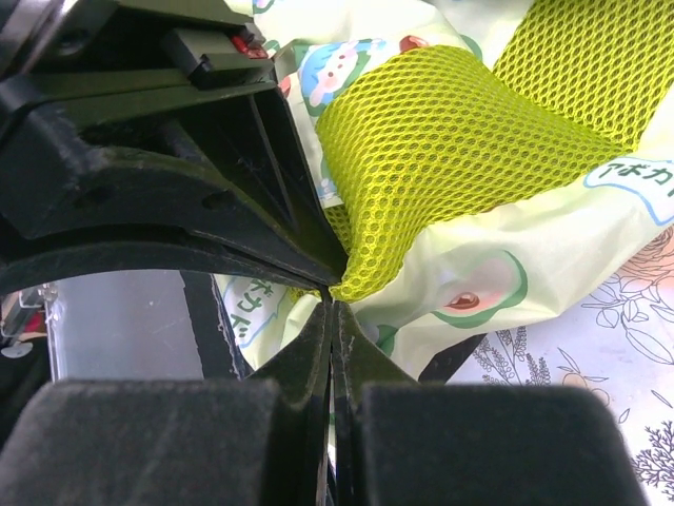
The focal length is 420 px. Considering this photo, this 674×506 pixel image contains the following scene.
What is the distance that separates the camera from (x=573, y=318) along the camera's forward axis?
20.1 centimetres

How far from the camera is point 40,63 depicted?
68mm

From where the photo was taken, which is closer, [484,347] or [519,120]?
[519,120]

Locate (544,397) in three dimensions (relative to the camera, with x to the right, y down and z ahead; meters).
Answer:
(0.017, 0.011, 0.034)

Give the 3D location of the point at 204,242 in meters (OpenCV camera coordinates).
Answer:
(-0.040, -0.004, 0.124)

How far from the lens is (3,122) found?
6.4 centimetres

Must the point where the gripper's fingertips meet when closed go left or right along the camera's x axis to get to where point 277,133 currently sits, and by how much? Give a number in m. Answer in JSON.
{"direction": "left", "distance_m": 0.020}

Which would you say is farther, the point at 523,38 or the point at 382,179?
the point at 523,38

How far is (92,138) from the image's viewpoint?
70 millimetres

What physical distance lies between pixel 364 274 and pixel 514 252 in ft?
0.18

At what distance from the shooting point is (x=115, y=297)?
54.9cm

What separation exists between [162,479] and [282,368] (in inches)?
2.27

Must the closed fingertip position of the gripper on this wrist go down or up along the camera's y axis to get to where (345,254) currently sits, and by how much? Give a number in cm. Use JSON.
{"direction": "up", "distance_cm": 2.0}

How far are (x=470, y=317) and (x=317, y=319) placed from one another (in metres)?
0.07

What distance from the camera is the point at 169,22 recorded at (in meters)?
0.10

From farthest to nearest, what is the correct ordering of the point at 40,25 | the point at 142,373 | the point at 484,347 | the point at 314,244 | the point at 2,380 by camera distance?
1. the point at 2,380
2. the point at 142,373
3. the point at 484,347
4. the point at 314,244
5. the point at 40,25

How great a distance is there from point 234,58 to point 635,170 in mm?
149

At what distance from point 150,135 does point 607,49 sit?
197 mm

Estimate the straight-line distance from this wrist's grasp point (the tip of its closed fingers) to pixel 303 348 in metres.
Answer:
0.05

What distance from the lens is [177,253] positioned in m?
0.12

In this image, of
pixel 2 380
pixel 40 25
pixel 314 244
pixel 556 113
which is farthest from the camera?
pixel 2 380

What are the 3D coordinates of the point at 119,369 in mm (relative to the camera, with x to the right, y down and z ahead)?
(-282, 144, 531)

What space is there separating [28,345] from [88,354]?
397mm

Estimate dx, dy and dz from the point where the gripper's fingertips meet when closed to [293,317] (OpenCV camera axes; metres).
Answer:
(-0.016, 0.005, 0.018)

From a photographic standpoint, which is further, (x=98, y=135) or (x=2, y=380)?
(x=2, y=380)

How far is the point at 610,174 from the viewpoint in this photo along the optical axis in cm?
15.7

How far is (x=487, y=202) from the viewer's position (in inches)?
6.38
